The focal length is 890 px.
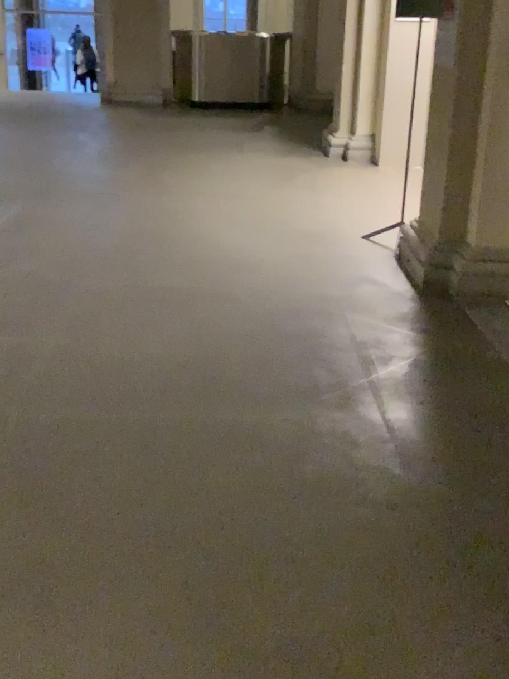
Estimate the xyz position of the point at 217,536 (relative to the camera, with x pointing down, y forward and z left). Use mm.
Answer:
(582, 2698, 110)

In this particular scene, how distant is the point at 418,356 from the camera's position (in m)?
4.01

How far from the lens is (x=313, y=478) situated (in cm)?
302

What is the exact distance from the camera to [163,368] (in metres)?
3.81

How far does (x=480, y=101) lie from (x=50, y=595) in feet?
11.0

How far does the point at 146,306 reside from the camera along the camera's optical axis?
4502mm

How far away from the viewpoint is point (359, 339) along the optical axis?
4.18 m

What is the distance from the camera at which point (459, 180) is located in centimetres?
480

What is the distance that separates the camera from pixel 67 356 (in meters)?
3.90

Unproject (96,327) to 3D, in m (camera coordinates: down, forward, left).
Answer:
(-0.06, 4.23, 0.75)

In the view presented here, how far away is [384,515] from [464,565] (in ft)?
1.03

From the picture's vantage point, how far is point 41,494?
287 cm

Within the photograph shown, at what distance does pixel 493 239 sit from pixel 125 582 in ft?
10.1

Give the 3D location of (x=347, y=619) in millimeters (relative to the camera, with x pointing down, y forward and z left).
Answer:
(722, 2365, -239)

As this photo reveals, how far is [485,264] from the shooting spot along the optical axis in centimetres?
485
